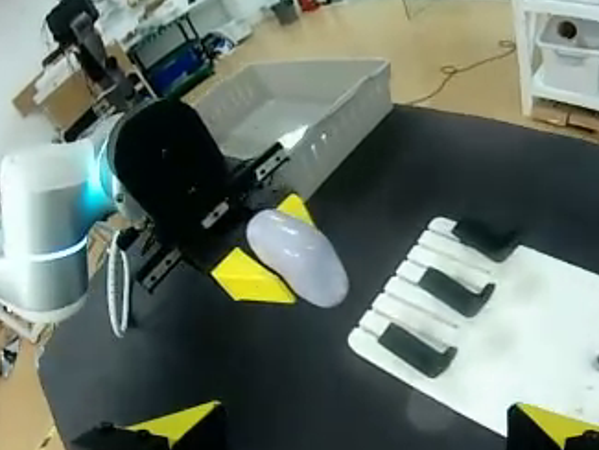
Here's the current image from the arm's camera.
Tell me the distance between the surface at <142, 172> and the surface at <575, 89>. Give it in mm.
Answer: Looks like 1704mm.
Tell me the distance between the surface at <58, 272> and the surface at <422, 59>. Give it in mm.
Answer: Looks like 2402mm.
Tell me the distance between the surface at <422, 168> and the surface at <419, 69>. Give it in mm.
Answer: Looks like 2012mm.
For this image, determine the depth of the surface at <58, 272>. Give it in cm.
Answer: The surface at <58, 272> sits about 33.4cm away.
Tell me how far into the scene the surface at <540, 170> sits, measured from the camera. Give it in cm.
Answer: Roughly 36.5cm.
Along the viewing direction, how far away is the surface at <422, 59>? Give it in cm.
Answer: The camera is 223.3cm from the surface at <422, 59>.
